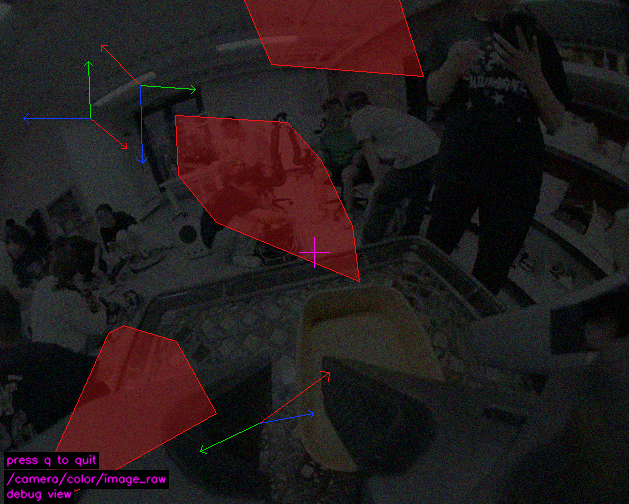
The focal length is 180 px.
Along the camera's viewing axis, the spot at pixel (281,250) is 140 cm out.
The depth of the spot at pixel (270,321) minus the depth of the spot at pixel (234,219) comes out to -105 cm.
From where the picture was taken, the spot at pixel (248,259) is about 141 cm away.
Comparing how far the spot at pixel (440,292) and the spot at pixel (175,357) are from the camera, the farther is the spot at pixel (440,292).
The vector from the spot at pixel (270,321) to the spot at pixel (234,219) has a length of 123 cm.
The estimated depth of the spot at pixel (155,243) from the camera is 175 cm.
